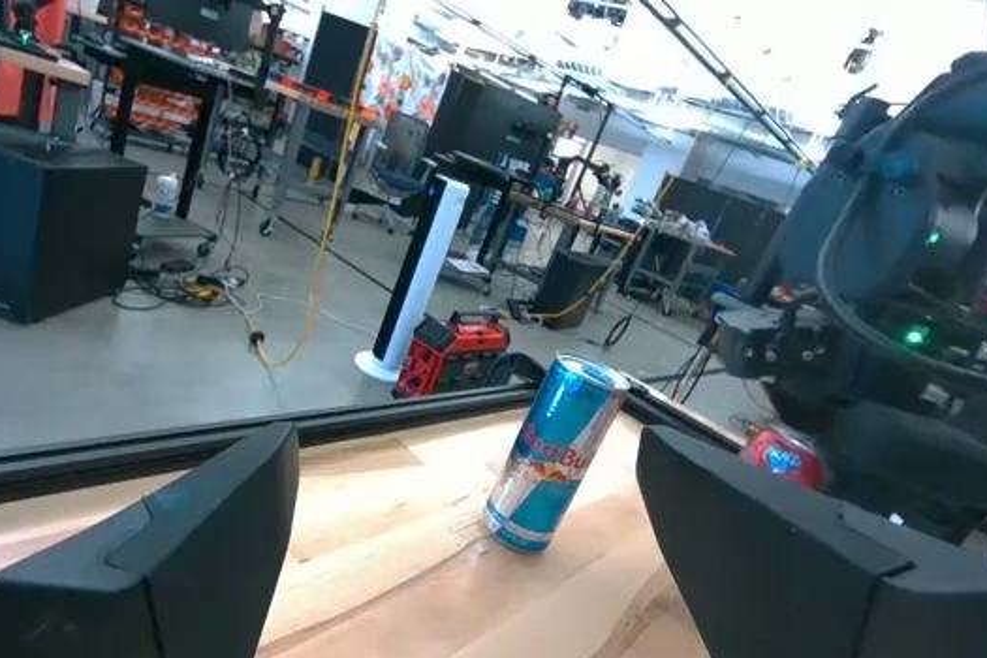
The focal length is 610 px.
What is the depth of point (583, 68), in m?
4.956
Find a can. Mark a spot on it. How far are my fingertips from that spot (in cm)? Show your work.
Where the fingertips would meet: at (471, 451), depth ≈ 11.0 cm
Can: at (583, 388), depth ≈ 37.9 cm
Ahead = object depth − fingertip depth = 37.9 − 11.0 = 26.9 cm
Right of the fingertips ≈ 9.5 cm
Down from the fingertips ≈ 0.8 cm
Total distance = √(ahead² + right² + down²) = √(26.9² + 9.5² + 0.8²) = 28.5 cm
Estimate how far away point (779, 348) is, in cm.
34.5
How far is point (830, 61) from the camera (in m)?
4.249
